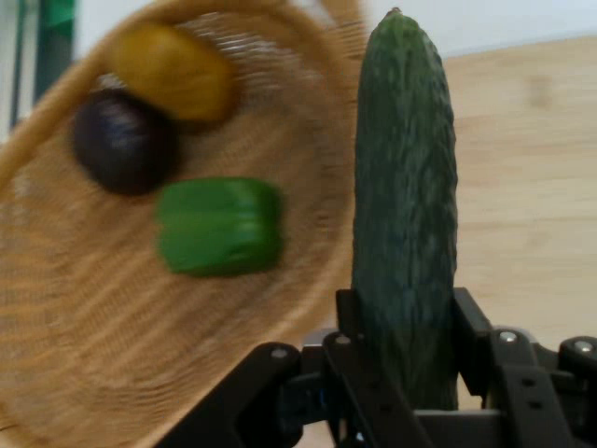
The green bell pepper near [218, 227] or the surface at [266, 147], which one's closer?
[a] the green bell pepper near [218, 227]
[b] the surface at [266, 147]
[a] the green bell pepper near [218, 227]
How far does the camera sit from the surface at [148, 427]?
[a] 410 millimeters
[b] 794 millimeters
[a] 410 millimeters
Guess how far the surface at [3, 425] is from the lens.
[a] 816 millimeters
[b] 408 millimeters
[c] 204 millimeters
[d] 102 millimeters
[b] 408 millimeters
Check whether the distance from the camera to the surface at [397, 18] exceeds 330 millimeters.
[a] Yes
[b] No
[b] No
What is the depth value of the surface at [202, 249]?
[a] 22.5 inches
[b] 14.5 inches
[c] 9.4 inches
[b] 14.5 inches
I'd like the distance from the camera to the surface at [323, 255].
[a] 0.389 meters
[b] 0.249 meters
[a] 0.389 meters
